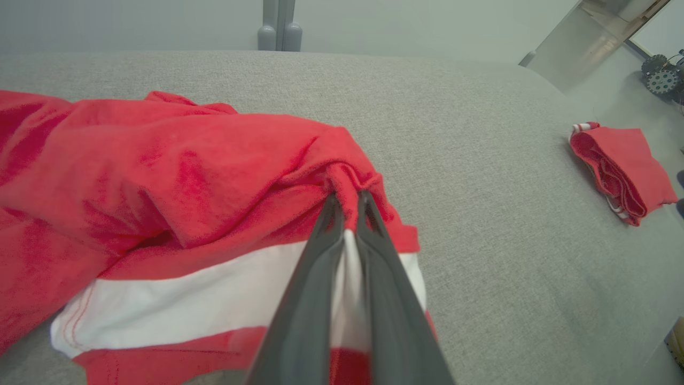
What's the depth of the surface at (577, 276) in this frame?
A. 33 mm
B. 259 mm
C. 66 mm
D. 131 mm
B

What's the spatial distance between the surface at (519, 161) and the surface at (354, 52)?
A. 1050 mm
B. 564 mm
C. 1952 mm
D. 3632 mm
B

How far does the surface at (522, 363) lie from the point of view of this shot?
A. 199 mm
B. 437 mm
A

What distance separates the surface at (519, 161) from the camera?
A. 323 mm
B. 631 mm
A

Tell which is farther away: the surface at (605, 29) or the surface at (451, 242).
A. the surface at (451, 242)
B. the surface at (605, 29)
B

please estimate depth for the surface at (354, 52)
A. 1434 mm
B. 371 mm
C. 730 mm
C

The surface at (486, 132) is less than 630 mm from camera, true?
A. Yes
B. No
A

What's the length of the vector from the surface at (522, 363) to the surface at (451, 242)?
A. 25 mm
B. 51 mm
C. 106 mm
C

